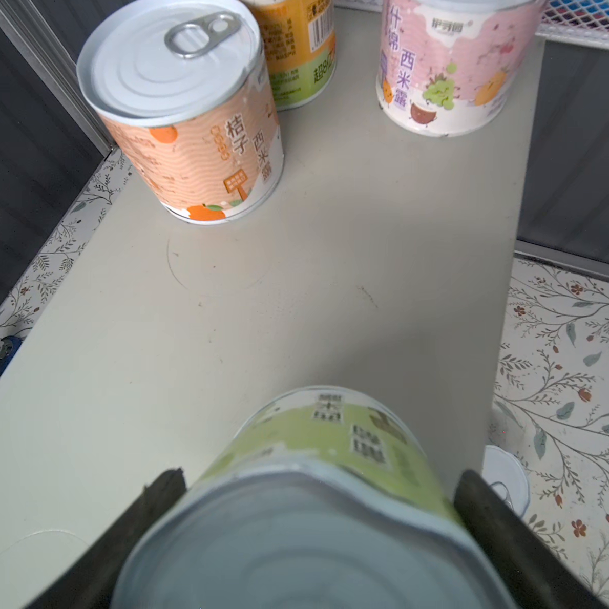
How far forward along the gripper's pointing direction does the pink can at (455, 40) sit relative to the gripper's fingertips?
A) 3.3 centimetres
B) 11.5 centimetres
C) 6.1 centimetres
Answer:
B
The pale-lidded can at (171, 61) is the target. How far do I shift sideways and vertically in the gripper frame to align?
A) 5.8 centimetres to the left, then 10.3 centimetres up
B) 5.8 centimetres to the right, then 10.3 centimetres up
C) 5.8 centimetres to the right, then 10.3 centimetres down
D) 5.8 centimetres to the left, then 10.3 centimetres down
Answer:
A
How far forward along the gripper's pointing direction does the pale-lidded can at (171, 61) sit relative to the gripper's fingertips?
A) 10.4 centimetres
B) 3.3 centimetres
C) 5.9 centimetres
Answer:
A
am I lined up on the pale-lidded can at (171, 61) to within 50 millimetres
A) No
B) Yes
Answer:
A
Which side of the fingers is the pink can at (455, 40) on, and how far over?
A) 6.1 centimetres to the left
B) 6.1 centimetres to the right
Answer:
B
